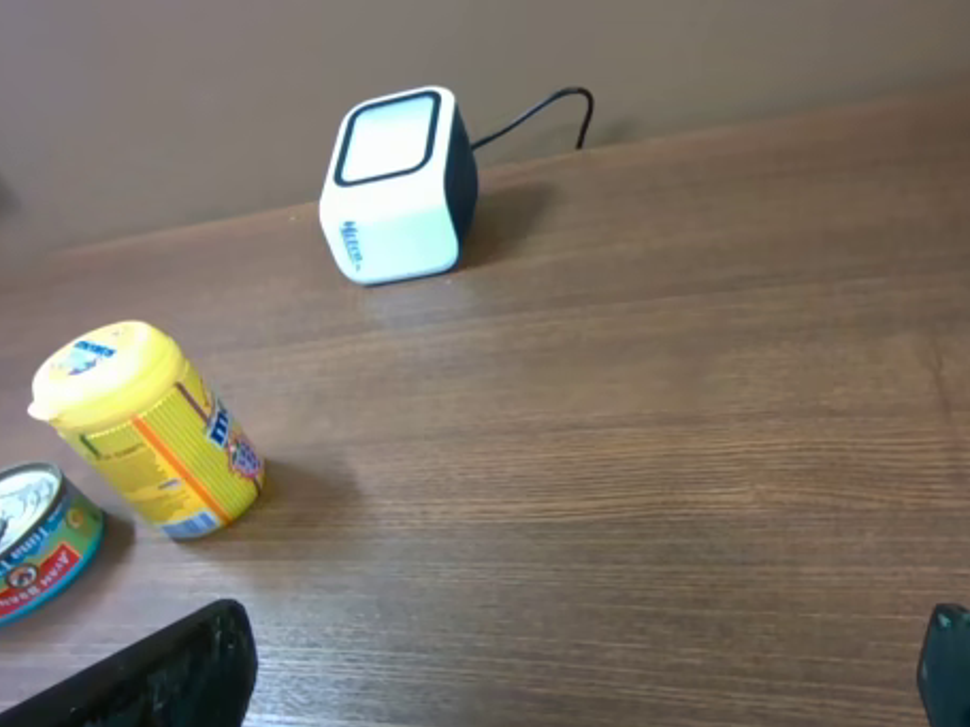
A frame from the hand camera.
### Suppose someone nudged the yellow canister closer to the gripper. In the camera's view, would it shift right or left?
right

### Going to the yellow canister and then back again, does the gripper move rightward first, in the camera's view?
no

